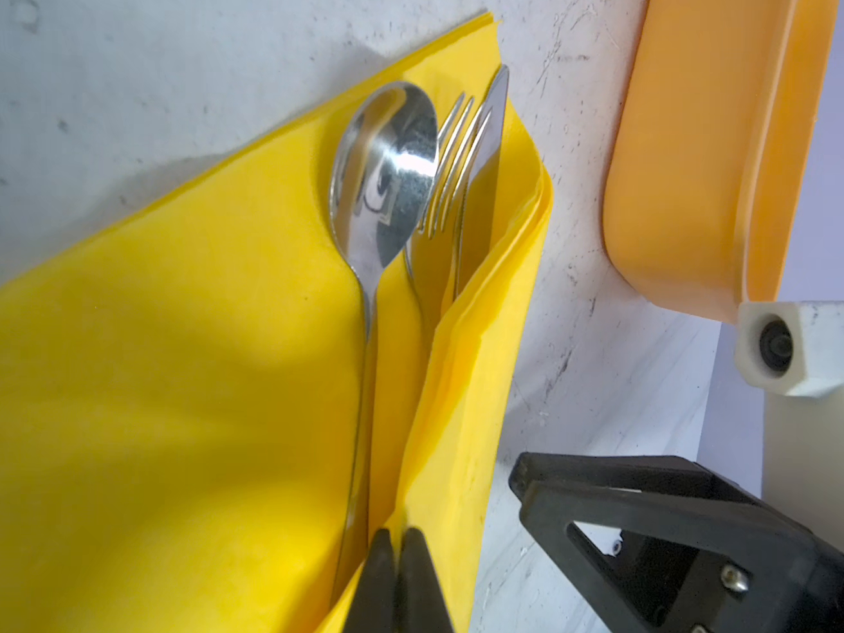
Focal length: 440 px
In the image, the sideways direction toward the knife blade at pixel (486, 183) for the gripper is right.
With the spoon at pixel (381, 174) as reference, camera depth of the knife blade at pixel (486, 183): farther.
